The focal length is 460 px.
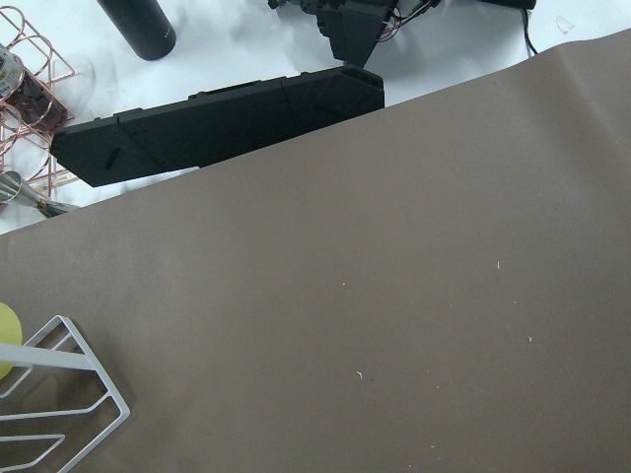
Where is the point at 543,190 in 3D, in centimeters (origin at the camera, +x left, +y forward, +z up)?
(-22.3, 44.8, 4.8)

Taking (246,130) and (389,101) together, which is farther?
(389,101)

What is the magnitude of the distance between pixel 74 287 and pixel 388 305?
0.335 m

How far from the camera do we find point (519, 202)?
17.65 inches

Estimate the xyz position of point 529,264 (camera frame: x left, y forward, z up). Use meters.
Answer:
(-0.200, 0.428, -0.024)

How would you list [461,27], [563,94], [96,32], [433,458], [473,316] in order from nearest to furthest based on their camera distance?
[433,458] → [473,316] → [563,94] → [461,27] → [96,32]

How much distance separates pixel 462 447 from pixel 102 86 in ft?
2.283

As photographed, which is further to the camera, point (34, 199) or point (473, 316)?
point (34, 199)

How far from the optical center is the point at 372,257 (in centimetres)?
45.4

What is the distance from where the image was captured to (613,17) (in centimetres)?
60.9

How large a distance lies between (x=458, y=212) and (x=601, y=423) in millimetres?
217

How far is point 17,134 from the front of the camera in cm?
57.2

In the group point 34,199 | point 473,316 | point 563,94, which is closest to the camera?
point 473,316

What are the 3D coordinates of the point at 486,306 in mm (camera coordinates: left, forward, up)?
(-157, 422, -62)

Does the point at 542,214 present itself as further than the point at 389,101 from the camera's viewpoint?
No

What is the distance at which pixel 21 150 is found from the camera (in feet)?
2.262

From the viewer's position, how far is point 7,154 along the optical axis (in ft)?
2.272

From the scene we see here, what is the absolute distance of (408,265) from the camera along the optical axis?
1.462 ft

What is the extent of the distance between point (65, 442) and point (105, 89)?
512 millimetres

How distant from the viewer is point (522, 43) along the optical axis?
2.034ft

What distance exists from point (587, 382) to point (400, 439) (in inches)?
6.53

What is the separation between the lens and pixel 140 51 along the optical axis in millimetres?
698

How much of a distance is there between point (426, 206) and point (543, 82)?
18.6 cm
